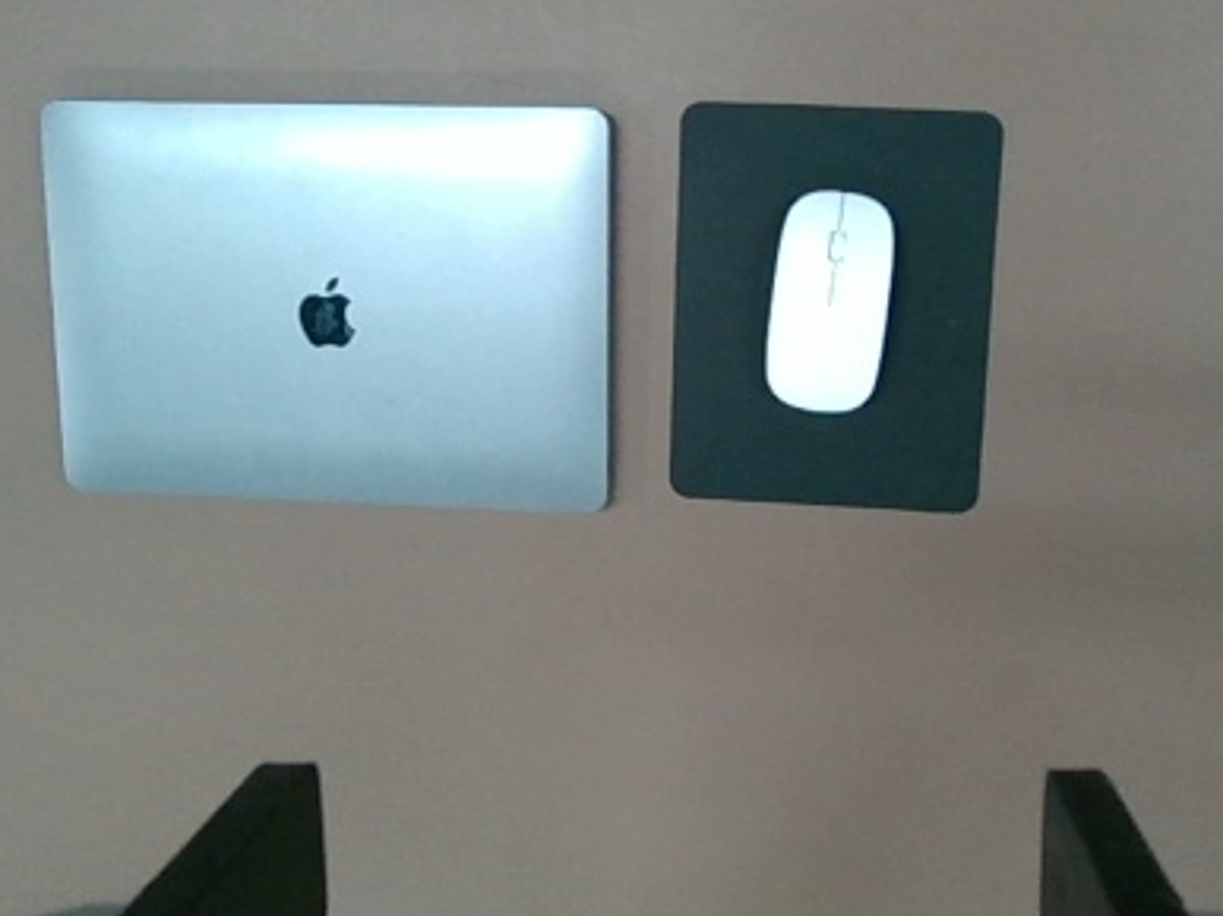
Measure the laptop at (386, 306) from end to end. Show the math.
True span ≈ 30.7 cm
Opposite edges: (52, 302), (609, 309)
Apparent span = sqrt((609 - 52)^2 + (309 - 302)^2) = 557 px
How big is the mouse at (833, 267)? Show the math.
True span ≈ 11.4 cm
Opposite edges: (819, 413), (841, 189)
Apparent span = sqrt((841 - 819)^2 + (413 - 189)^2) = 225 px
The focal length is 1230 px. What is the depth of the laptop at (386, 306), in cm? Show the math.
Depth = focal length * true span / apparent span = 1230 * 30.7 / 557 = 67.8 cm
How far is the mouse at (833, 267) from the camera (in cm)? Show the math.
Depth = focal length * true span / apparent span = 1230 * 11.4 / 225 = 62.3 cm
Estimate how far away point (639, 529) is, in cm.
66.5
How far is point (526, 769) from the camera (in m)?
0.691
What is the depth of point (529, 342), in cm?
64.4
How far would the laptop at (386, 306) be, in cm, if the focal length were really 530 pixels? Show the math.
Depth = focal length * true span / apparent span = 530 * 30.7 / 557 = 29.2 cm
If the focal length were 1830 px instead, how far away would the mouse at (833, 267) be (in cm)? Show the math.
Depth = focal length * true span / apparent span = 1830 * 11.4 / 225 = 92.7 cm
